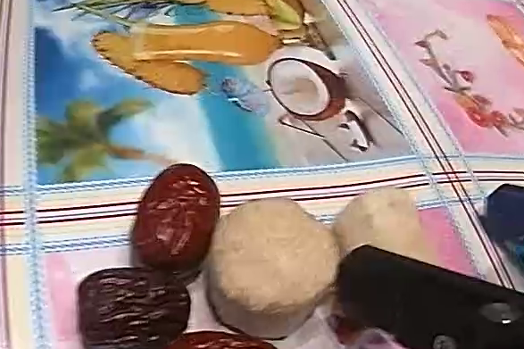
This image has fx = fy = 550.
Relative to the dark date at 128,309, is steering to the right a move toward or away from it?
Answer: away from
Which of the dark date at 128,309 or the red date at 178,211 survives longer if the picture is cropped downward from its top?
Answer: the dark date
